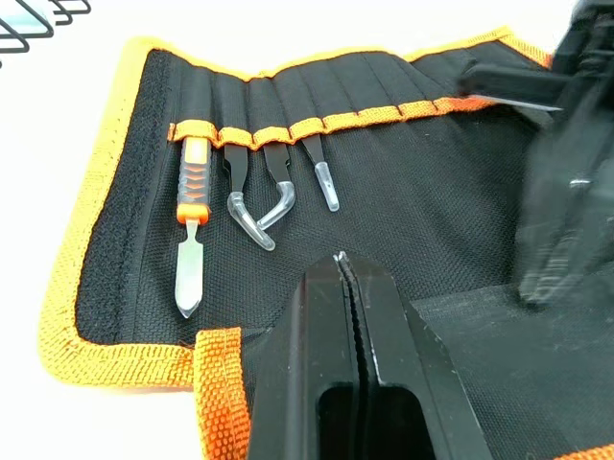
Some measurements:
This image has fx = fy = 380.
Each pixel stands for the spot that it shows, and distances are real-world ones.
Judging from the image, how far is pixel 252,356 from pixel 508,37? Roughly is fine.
~22 centimeters
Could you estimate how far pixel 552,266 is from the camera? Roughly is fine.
~10 centimeters
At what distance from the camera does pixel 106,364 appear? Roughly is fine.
~9 centimeters
